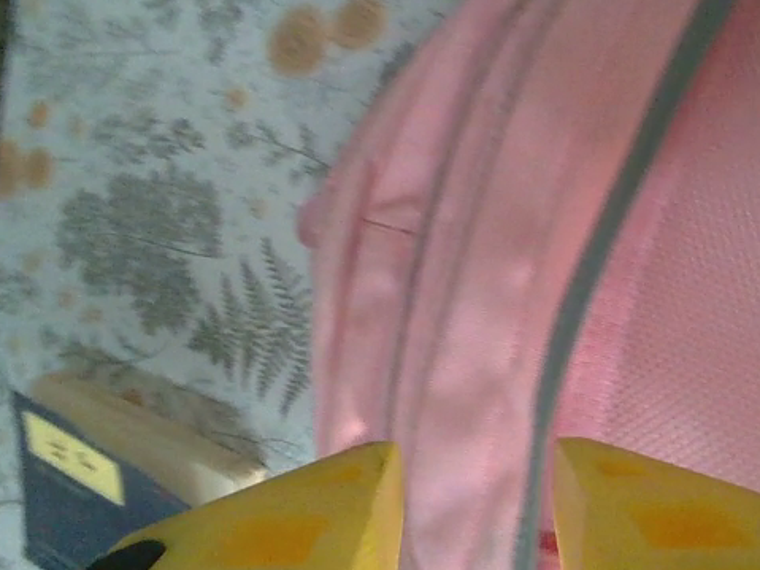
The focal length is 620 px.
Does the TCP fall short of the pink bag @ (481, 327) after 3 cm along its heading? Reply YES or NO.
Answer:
YES
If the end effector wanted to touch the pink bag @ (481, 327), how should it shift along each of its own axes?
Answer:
0.3 cm right, 2.1 cm down, 6.9 cm forward
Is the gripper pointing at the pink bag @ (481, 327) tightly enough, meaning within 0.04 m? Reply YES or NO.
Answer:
YES
